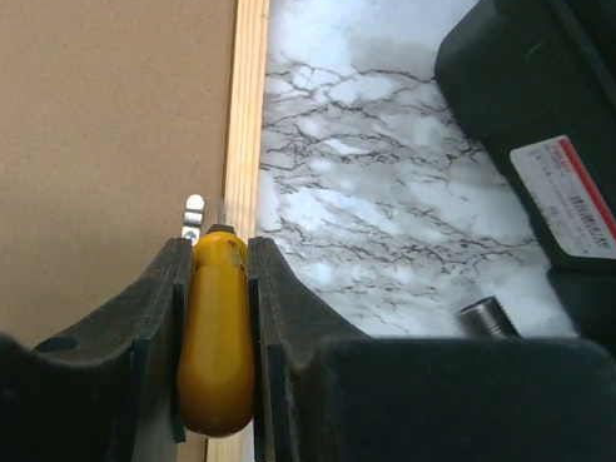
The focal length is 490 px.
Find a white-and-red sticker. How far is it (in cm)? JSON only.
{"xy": [579, 215], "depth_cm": 20.3}
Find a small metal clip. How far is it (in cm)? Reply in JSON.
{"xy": [194, 205], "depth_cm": 22.5}
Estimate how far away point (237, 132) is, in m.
0.226
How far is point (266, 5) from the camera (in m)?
0.241
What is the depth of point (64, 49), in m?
0.232
